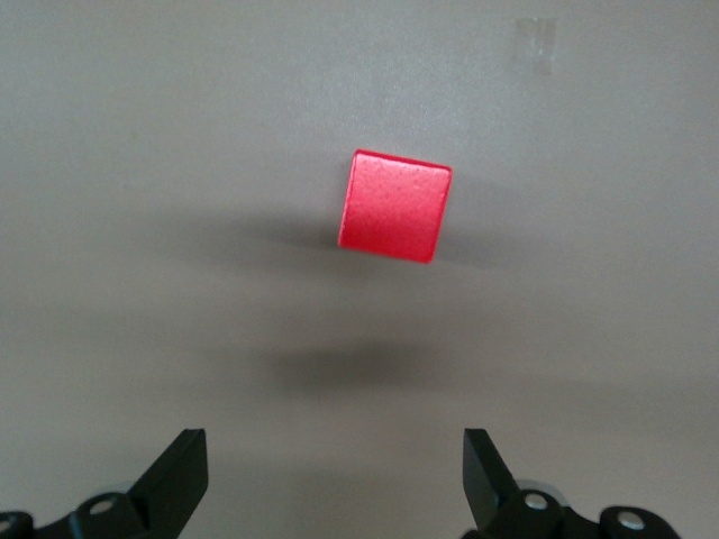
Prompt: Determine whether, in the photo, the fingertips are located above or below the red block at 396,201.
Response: The fingertips appear below the red block at 396,201 in the photo.

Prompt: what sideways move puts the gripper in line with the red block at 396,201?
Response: Maybe 1.0 inches to the right.

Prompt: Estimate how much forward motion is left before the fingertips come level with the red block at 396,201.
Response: Estimated 2.3 inches.

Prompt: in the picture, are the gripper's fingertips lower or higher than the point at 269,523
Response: The gripper's fingertips are higher in the picture.

